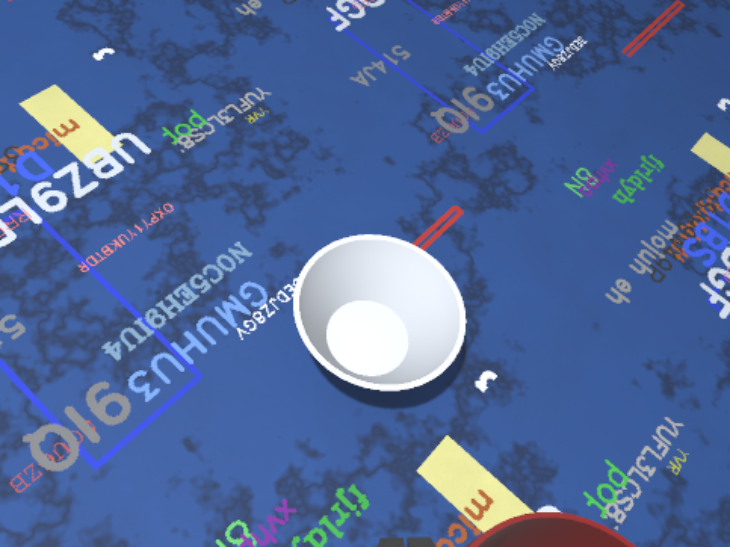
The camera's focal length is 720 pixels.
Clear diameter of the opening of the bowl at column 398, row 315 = 0.09 m
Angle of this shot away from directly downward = 33°
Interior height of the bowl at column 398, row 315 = 0.04 m
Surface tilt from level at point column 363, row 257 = 62°
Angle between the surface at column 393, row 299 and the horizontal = 58°
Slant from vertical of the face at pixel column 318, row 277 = 27°
